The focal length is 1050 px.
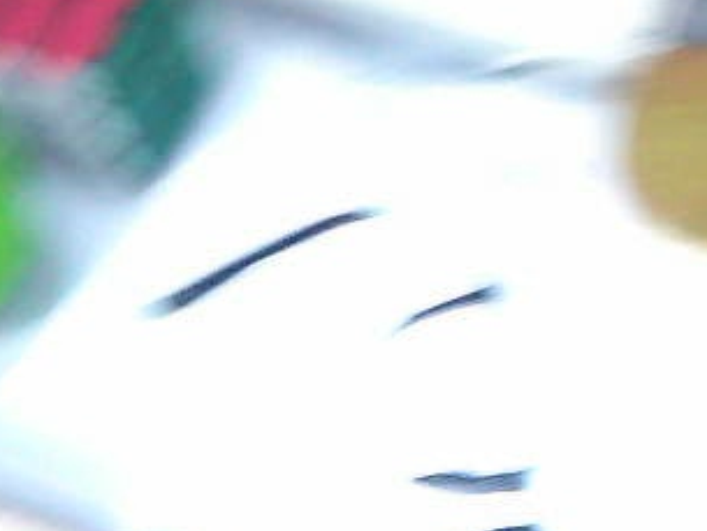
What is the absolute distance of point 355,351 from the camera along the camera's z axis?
324mm

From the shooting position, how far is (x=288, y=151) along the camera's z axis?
373 millimetres

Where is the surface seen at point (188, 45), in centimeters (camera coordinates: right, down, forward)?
(-5.4, -7.4, 37.1)

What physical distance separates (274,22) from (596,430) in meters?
0.202

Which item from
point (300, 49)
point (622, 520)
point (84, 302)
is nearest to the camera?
point (622, 520)

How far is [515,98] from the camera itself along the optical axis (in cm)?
36.4

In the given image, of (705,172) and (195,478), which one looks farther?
(195,478)

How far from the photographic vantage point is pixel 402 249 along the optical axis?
0.340 meters

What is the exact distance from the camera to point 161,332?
343mm

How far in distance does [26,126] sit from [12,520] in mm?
130

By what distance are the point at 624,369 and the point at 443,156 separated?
101 millimetres

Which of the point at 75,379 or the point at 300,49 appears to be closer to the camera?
the point at 75,379

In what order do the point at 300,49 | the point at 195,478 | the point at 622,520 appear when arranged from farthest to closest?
the point at 300,49 → the point at 195,478 → the point at 622,520

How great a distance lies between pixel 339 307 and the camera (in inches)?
13.17

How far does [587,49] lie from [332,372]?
0.131 m

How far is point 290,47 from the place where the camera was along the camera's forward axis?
397 mm

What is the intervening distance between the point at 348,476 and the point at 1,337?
12.6 cm

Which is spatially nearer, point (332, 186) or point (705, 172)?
point (705, 172)

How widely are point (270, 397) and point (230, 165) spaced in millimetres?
92

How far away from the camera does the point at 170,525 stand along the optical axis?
0.307 meters

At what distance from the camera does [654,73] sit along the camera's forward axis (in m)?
0.299

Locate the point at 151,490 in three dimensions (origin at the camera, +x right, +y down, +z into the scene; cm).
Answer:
(-5.9, 6.6, 31.4)

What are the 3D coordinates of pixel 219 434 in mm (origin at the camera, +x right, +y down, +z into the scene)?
(-40, 51, 320)
